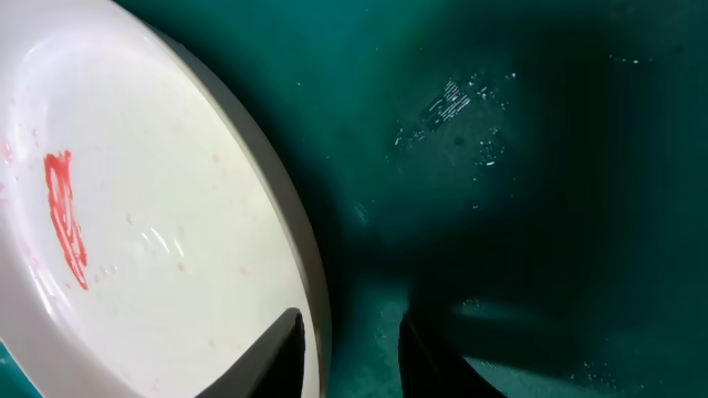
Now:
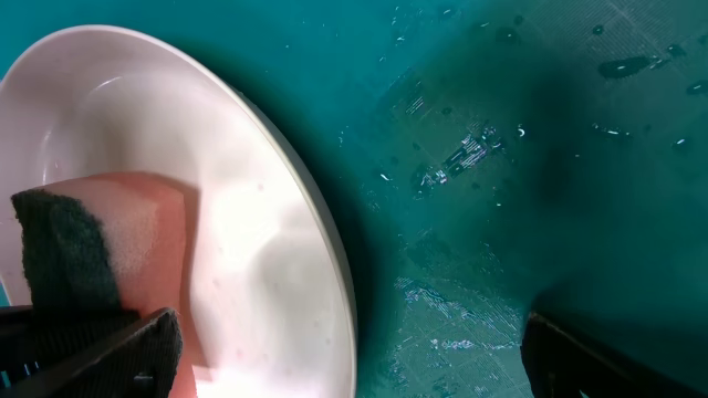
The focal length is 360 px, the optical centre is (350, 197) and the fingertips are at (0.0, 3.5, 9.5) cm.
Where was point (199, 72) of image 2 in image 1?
[136, 25]
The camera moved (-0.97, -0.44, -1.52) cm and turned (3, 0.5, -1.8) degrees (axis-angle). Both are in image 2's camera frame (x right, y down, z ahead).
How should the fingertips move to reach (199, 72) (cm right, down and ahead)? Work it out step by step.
Match in image 1: (136, 25)
Lens distortion: small
Without the rotation = (136, 25) rotated by (-3, -0.5, 1.8) degrees = (142, 40)
Disparity in x = 142 − 199 = -57 px
Pixels from centre = 142 − 350 = -208 px
Depth = (focal length × move right − pixels from centre × move ahead) / disparity = (360 × (-0.97) − (-208) × (-1.52)) / (-57) = (-349.2 − 316.16) / (-57) = -665.36 / (-57) = 11.7 cm
Right of the camera = (x − centre x) × depth / focal length = (199 − 350) × 11.7 / 360 = -4.9 cm
Down from the camera = (y − centre y) × depth / focal length = (72 − 197) × 11.7 / 360 = -4.1 cm
Offset = (right, down, depth) − fingertips = (-4.9, -4.1, 11.7) − (0.0, 3.5, 9.5) = (-4.9, -7.6, 2.2) cm
If I closed now, would that point be between the fingertips? no
